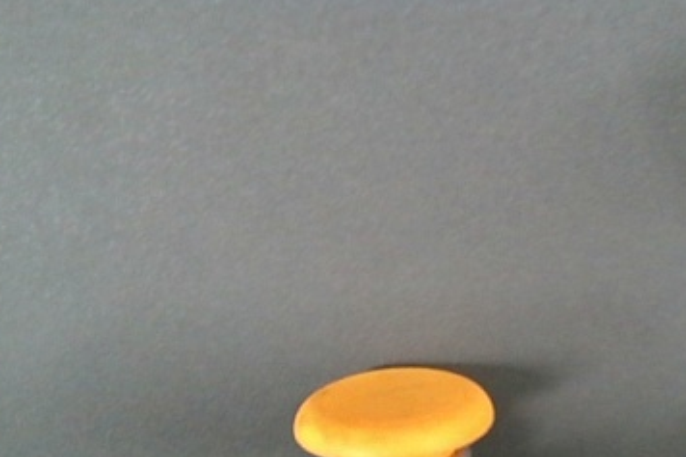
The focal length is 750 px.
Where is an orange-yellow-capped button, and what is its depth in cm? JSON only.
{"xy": [392, 425], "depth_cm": 14.0}
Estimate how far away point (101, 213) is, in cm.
15.6
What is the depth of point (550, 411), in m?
0.162
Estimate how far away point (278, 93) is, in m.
0.149
